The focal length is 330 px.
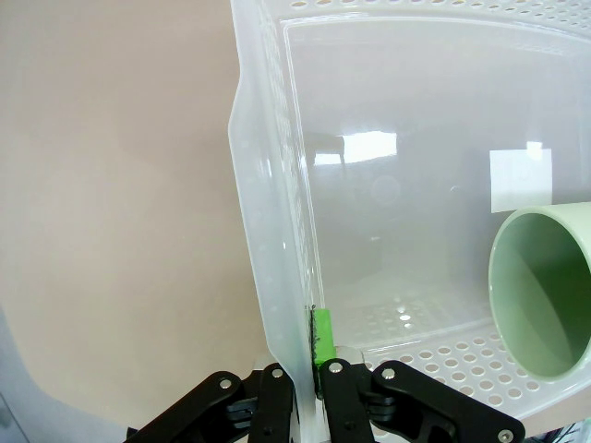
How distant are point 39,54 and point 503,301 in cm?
44.1

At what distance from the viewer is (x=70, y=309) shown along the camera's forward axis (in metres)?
0.277

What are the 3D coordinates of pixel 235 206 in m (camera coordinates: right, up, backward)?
(-0.040, 0.013, -0.219)

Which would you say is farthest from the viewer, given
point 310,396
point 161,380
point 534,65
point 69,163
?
point 161,380

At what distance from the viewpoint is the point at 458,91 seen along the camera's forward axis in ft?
0.605

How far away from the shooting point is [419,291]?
221 mm

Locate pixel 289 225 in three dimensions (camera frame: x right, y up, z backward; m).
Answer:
(-0.002, 0.000, -0.099)

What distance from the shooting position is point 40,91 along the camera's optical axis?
22.9 centimetres

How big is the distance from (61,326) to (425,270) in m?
0.356

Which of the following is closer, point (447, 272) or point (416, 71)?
point (416, 71)

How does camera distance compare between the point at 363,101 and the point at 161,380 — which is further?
the point at 161,380

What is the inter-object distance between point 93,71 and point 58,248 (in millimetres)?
165

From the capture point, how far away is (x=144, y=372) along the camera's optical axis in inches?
10.80

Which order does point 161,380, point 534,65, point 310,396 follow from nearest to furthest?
point 310,396 < point 534,65 < point 161,380

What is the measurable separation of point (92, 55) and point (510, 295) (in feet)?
1.187

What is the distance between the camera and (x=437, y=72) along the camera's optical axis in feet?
0.599

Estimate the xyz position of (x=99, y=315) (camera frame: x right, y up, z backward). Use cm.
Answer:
(-18.3, -8.3, -26.9)

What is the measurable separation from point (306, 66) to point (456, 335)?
8.45 inches

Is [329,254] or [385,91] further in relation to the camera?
[329,254]

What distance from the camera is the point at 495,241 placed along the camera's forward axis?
18.4 centimetres

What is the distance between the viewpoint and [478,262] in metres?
0.215

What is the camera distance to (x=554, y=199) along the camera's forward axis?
19.9 centimetres

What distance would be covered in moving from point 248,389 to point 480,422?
0.229 feet
